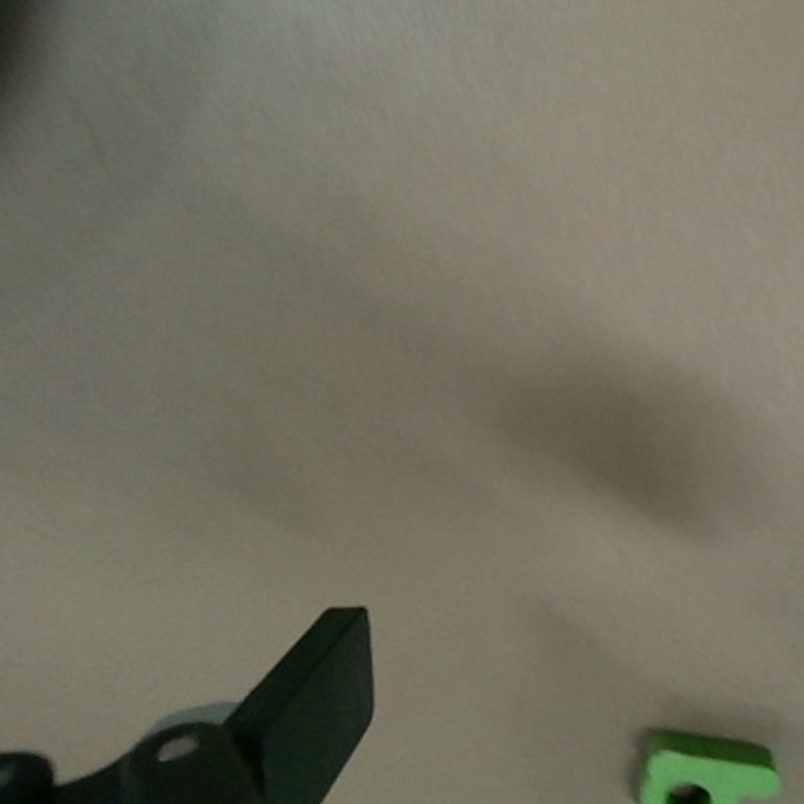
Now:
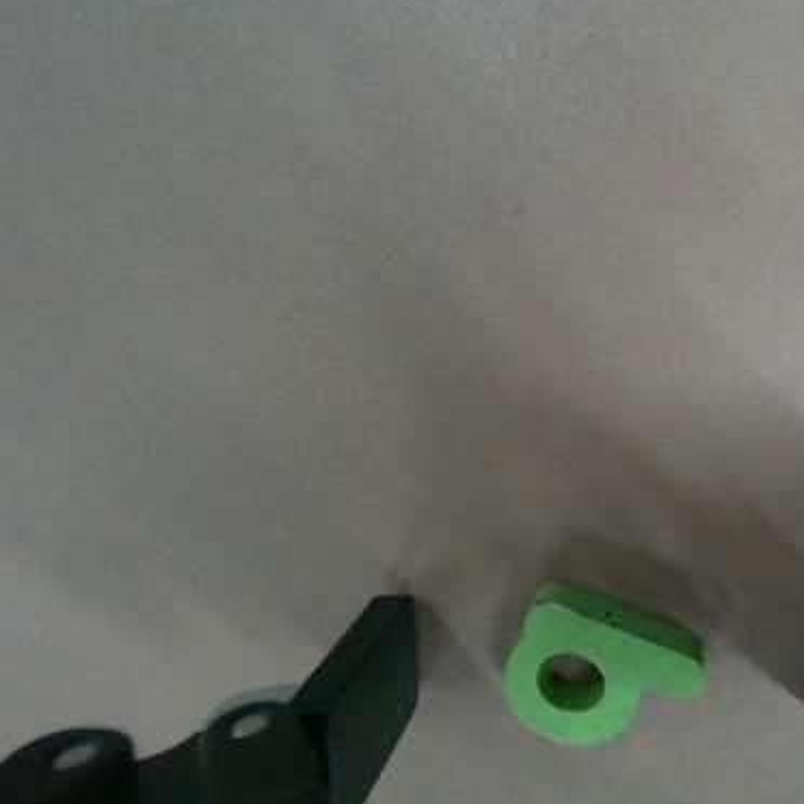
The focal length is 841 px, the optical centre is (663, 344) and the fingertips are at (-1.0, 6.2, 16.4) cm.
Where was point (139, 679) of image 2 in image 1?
out of view
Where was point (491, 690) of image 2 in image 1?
out of view
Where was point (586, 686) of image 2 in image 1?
[699, 802]
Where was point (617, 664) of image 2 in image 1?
[717, 783]
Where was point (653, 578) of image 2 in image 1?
[730, 716]
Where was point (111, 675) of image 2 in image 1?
out of view
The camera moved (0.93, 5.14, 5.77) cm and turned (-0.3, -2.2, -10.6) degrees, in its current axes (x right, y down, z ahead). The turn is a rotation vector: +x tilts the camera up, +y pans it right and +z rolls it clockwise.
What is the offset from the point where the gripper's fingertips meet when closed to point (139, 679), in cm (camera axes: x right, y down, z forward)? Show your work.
Same point in image 1: out of view, so can't triangulate
Estimated depth ≈ 15.4 cm
Right of the camera = (x − centre x) × depth / focal length = (139 − 663) × 15.4 / 841 = -9.6 cm
Down from the camera = (y − centre y) × depth / focal length = (679 − 344) × 15.4 / 841 = 6.1 cm
From the fingertips = (right, down, depth) − fingertips = (-9.6, 6.1, 15.4) − (-1.0, 6.2, 16.4) = (-8.6, -0.1, -1.0) cm
Would the fingertips close on that exact spot? no
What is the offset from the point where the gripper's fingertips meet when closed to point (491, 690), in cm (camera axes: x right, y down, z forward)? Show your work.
Same point in image 1: out of view, so can't triangulate
Estimated depth ≈ 15.2 cm
Right of the camera = (x − centre x) × depth / focal length = (491 − 663) × 15.2 / 841 = -3.1 cm
Down from the camera = (y − centre y) × depth / focal length = (690 − 344) × 15.2 / 841 = 6.3 cm
From the fingertips = (right, down, depth) − fingertips = (-3.1, 6.3, 15.2) − (-1.0, 6.2, 16.4) = (-2.1, 0.1, -1.2) cm
Would the fingertips close on that exact spot? maybe
